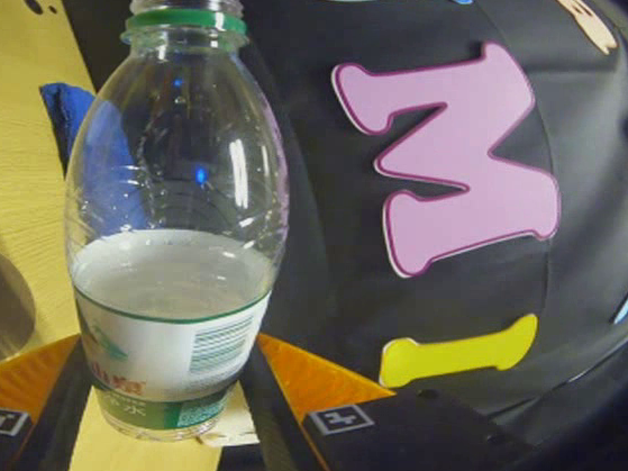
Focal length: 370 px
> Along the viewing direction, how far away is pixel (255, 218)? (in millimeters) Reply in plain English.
The distance from the camera to pixel (255, 218) is 93 millimetres.
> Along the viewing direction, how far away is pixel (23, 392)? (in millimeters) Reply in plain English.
The distance from the camera to pixel (23, 392) is 72 millimetres.
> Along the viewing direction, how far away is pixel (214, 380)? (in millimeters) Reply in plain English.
The distance from the camera to pixel (214, 380) is 109 millimetres.
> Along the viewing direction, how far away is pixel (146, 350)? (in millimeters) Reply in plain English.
The distance from the camera to pixel (146, 350) is 90 millimetres.
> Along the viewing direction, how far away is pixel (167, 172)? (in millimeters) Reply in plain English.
The distance from the camera to pixel (167, 172) is 78 millimetres.
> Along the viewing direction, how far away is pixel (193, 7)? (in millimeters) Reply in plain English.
The distance from the camera to pixel (193, 7) is 78 millimetres.
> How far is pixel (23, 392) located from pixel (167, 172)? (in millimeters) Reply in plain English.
The segment joining pixel (23, 392) and pixel (167, 172) has a length of 83 millimetres.
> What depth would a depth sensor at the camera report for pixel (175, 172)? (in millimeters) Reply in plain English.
The distance from the camera to pixel (175, 172) is 79 millimetres.
